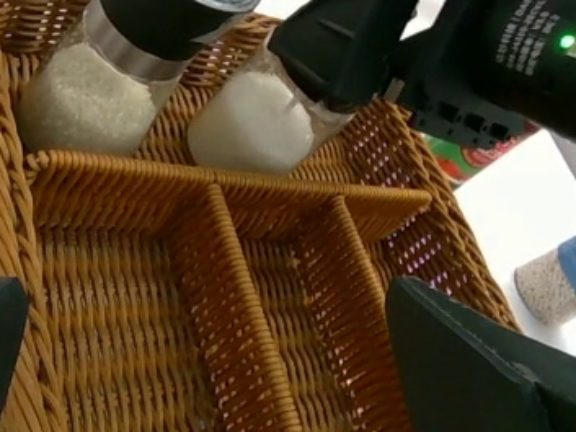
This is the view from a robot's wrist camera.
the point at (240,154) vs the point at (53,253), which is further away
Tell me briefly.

The point at (240,154) lies farther out.

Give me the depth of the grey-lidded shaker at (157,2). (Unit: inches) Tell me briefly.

The depth is 9.2 in.

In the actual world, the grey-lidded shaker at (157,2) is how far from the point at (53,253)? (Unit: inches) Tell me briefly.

~4.9 in

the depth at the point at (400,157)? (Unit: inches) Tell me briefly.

It's 17.1 in away.

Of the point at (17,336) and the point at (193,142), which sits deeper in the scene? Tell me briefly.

Probably the point at (193,142).

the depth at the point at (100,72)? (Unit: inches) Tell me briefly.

About 10.6 in.

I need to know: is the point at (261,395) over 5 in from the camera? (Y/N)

Y.

